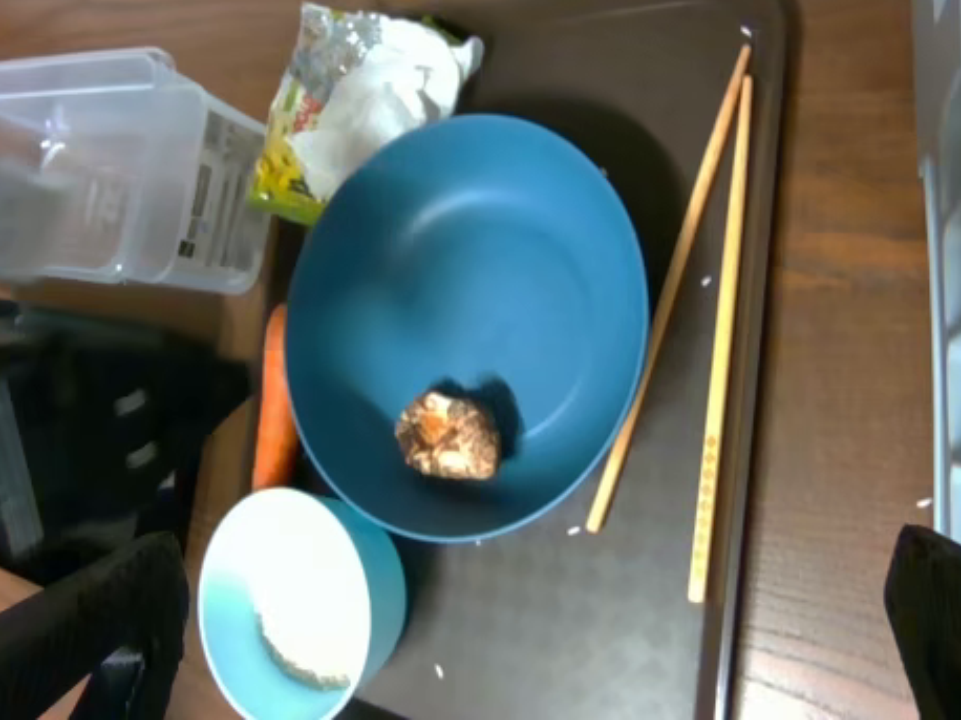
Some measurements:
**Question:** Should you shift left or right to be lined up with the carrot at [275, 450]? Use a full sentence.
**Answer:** With the gripper as reference, the carrot at [275, 450] sits to the left.

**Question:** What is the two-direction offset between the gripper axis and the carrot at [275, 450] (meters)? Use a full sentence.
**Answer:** The alignment correction needed for the carrot at [275, 450] in the gripper frame is 0.157 m to the left and 0.153 m down.

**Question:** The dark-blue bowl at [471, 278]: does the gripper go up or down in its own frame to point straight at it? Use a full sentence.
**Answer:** In the gripper frame, pointing straight at the dark-blue bowl at [471, 278] requires the gripper to move down.

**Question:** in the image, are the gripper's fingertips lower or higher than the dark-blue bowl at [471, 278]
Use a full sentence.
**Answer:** In the image, the gripper's fingertips appear lower than the dark-blue bowl at [471, 278].

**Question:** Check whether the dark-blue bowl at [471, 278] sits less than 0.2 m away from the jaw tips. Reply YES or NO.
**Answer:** NO

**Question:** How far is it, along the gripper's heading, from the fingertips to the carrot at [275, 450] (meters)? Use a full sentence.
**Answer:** The axial distance from the jaws to the carrot at [275, 450] is 0.262 m.

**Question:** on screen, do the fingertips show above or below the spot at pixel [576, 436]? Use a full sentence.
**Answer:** In the 2D image, the fingertips are below the spot at pixel [576, 436].

